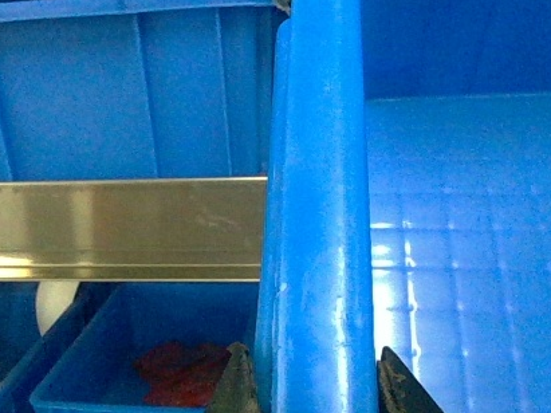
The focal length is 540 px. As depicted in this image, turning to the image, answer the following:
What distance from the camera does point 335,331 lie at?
0.08 meters

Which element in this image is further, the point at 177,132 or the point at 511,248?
the point at 177,132

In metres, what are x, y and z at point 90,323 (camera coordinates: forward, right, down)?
(1.044, -0.363, 0.231)

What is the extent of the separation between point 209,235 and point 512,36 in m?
0.30

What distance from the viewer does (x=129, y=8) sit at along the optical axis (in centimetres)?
43.7

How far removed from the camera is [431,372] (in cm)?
22.2

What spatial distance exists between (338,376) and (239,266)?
16.24 inches

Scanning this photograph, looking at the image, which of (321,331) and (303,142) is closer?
(321,331)

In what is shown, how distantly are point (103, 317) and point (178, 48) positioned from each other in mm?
789

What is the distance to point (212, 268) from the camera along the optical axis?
1.610 ft

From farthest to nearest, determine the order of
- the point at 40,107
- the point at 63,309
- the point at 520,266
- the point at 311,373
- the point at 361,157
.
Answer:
the point at 63,309, the point at 40,107, the point at 520,266, the point at 361,157, the point at 311,373

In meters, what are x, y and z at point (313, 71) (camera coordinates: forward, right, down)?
(0.117, 0.008, -0.028)

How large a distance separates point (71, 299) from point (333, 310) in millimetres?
1162

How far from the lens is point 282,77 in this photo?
4.69 inches

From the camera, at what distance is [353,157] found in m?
0.10

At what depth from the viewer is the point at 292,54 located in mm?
121

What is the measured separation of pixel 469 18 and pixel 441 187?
0.281 feet

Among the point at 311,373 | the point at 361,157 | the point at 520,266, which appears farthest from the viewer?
the point at 520,266

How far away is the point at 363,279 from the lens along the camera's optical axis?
9.1 cm

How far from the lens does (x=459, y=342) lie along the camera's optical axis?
0.23m

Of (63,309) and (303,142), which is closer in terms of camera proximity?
(303,142)

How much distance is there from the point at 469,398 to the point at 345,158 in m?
0.16

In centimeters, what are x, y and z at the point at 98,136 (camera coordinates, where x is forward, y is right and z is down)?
(47.0, -15.2, -6.0)
